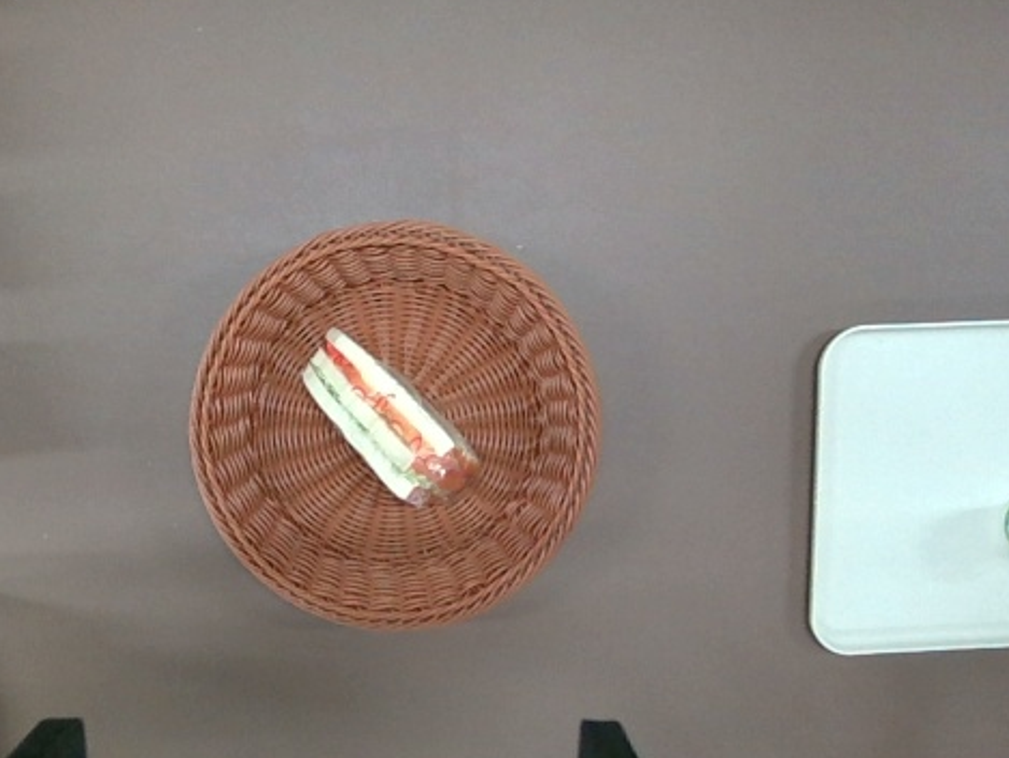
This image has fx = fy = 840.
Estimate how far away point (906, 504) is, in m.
0.635
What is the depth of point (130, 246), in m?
0.598
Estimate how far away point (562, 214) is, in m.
0.602
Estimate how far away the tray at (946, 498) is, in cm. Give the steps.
True size ≈ 25.3 cm
Edge pixels: (946, 324), (946, 649)
Size in pixels = 649 − 324 = 325 px
Distance = focal length × true size ÷ size in pixels = 840 × 25.3 ÷ 325 = 65.4 cm
